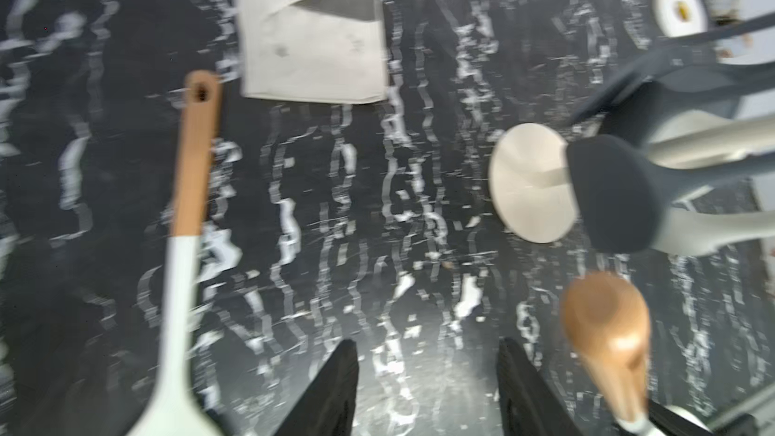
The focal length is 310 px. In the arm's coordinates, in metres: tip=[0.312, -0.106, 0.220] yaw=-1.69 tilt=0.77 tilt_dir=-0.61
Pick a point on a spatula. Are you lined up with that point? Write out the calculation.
Spatula: pixel (173, 435)
Spot straight below the gripper: (332, 282)
Error right in the image ≈ -0.103 m
Error up in the image ≈ -0.090 m
Image right, in the arm's axes = (cos(yaw), sin(yaw)) = (cos(-1.69), sin(-1.69)) = (-0.119, -0.993)
Image up, in the arm's axes = (-sin(yaw), cos(yaw)) = (0.993, -0.119)
Move = error right × image right + error up × image up = -0.103 × (-0.119, -0.993) + (-0.090) × (0.993, -0.119) = (-0.077, 0.113) m
Goal = tip + move = (0.312, -0.106) + (-0.077, 0.113) = (0.235, 0.007) m
Length of the move = √((-0.077)² + 0.113²) = 0.137 m
Lined up (within 0.02 m)? 0.137 ≥ 0.02, so no
